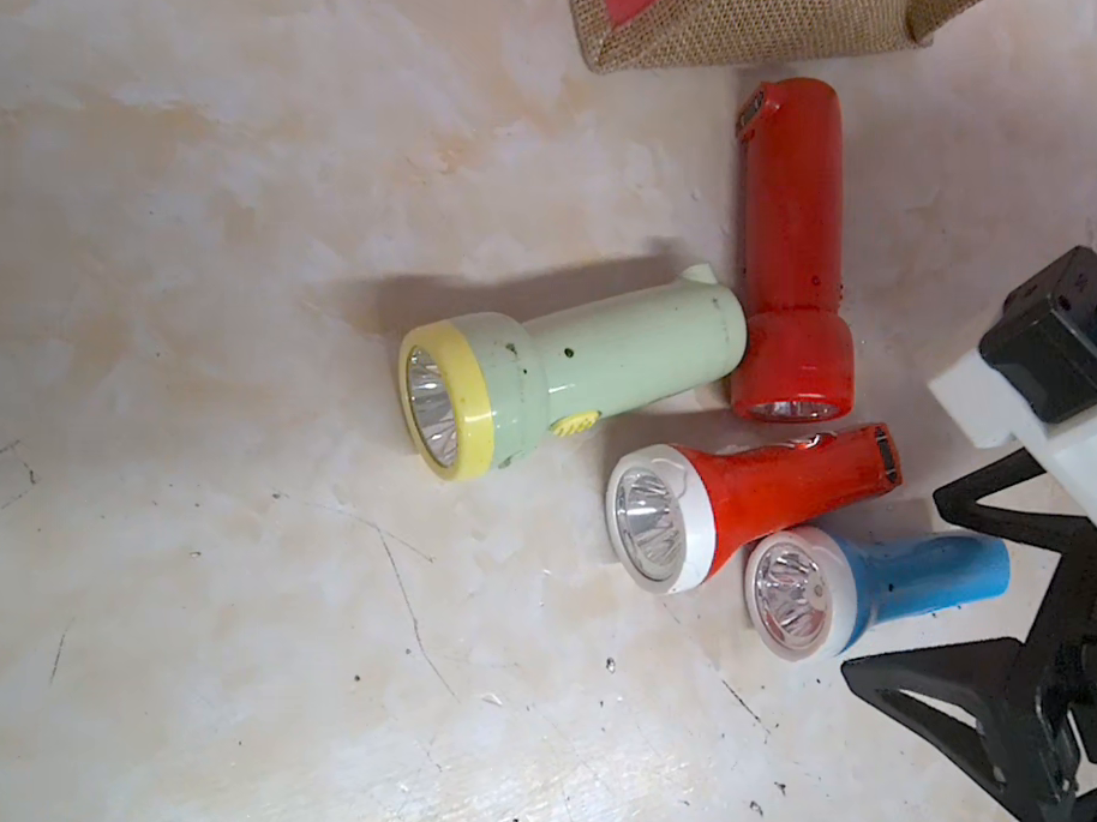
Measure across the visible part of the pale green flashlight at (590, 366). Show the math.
Real span: about 12.2 cm
Edge pixels: (403, 413), (747, 327)
Apparent span = sqrt((747 - 403)^2 + (413 - 327)^2) = 355 px
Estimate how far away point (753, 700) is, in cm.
32.5
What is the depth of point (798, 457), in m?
0.291
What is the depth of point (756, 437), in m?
0.326
